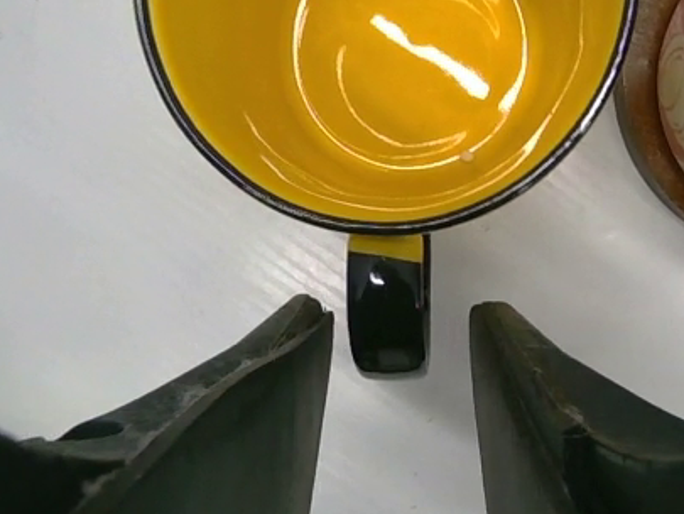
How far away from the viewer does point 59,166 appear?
0.217m

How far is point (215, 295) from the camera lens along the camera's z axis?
0.705ft

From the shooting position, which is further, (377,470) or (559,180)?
(377,470)

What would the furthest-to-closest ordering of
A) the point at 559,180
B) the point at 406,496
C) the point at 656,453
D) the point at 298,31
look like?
the point at 406,496 > the point at 559,180 > the point at 298,31 > the point at 656,453

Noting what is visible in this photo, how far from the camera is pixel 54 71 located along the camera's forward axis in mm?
213

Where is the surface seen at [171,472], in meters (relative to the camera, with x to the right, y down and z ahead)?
(-0.015, 0.019, 0.060)

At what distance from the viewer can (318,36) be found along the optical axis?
148 mm

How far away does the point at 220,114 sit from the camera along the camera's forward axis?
13.0 centimetres

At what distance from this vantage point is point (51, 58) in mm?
213

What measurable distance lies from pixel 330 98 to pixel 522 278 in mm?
86

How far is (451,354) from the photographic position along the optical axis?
0.205m

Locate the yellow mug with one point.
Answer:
(380,17)

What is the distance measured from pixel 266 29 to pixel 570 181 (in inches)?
3.98

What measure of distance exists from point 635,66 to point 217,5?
0.116 m

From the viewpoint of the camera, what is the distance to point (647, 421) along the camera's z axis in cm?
7.6

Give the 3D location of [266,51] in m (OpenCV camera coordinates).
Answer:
(-0.016, -0.044, 0.144)

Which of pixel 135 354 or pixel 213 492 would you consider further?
pixel 135 354

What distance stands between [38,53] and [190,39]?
0.363ft
